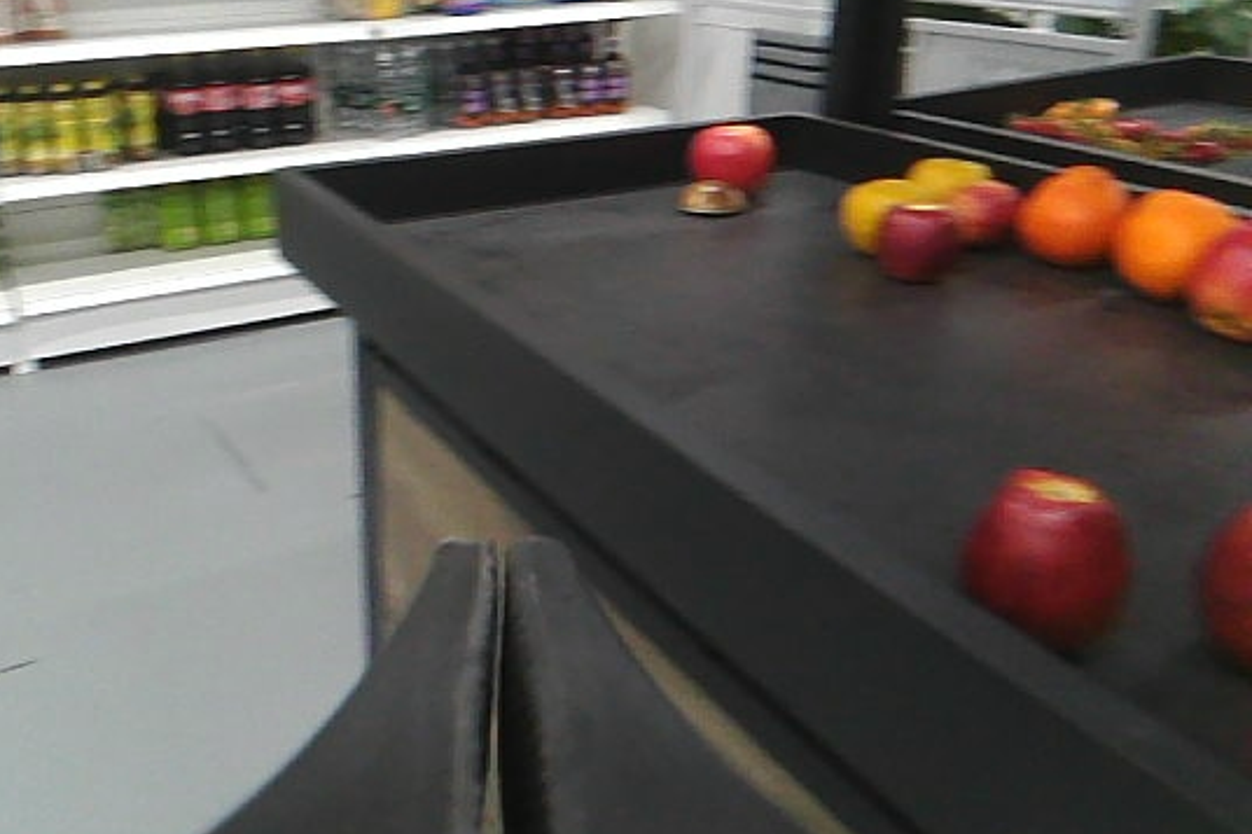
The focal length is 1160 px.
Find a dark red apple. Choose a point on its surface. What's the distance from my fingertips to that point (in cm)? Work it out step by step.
Where the fingertips would meet: pixel (495, 626), depth: about 12.0 cm
Dark red apple: pixel (916, 234), depth: about 105.7 cm
Ahead = object depth - fingertip depth = 105.7 - 12.0 = 93.7 cm
Right of the fingertips: about 38.5 cm
Down from the fingertips: about -12.4 cm
Distance = sqrt(ahead^2 + right^2 + down^2) = sqrt(93.7^2 + 38.5^2 + (-12.4)^2) = 102.1 cm
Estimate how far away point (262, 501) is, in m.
2.118
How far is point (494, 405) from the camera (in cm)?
82.9
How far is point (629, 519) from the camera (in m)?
0.677
